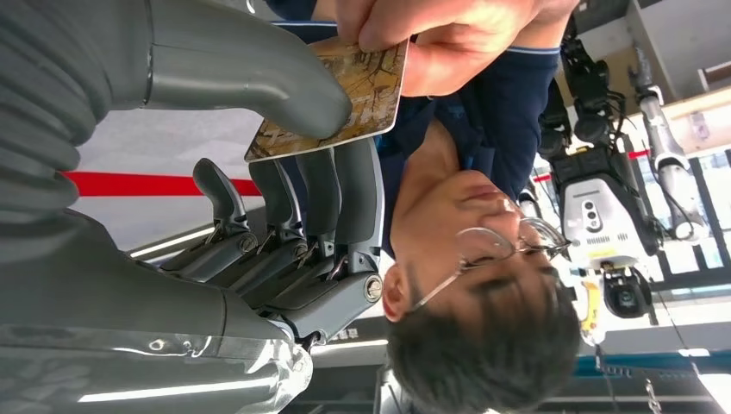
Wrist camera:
What is the distance between the camera and the spot at column 571, row 38? Write numbers in words.

One hundred seventy-two centimetres.

Estimate depth: the spot at column 592, row 271. Write numbers in words.

One hundred fifty-nine centimetres.

Depth of the spot at column 563, row 103 from the viewer? Write numbers in words.

One hundred seventy-two centimetres.

For the log: distance between the spot at column 571, row 38 and the spot at column 563, row 103? Write numbers in words.

Thirty centimetres.

